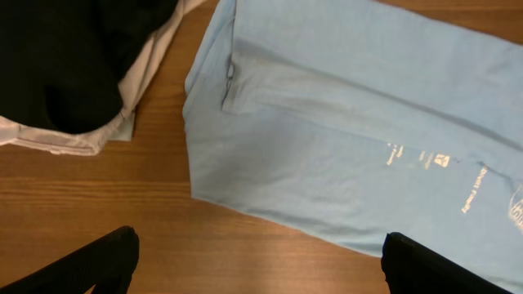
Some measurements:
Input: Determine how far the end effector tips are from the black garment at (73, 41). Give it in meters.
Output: 0.195 meters
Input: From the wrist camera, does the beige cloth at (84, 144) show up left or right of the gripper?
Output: Left
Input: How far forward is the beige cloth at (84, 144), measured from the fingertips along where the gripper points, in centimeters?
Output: 14.1 centimeters
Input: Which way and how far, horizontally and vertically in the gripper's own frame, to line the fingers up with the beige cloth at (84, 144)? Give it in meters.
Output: 0.158 meters left / 0.028 meters down
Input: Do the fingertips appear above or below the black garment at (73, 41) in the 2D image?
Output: Below
